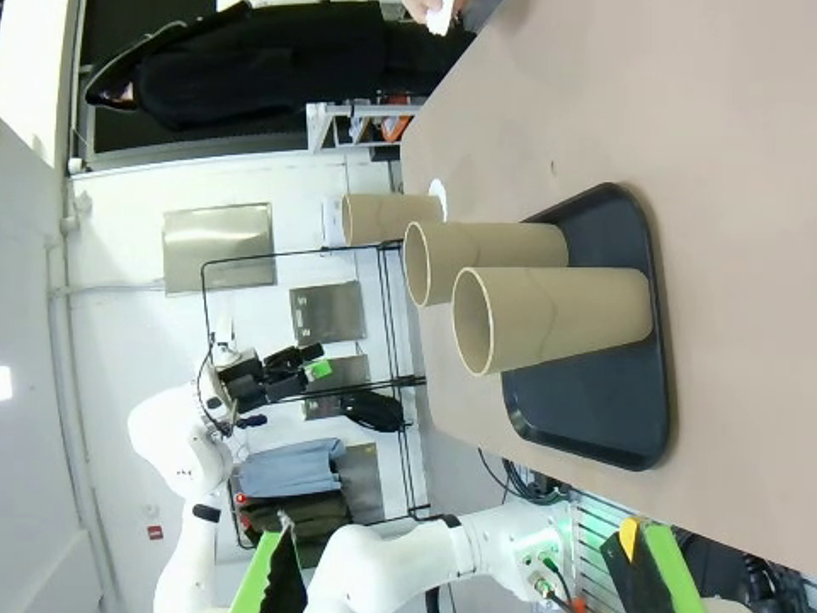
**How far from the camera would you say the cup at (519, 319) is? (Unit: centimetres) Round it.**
about 45cm

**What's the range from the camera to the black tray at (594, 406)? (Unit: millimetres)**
about 624mm

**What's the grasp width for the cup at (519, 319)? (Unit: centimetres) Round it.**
about 7cm

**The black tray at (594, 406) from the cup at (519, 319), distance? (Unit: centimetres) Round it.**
about 21cm

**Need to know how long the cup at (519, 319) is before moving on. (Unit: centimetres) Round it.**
about 17cm

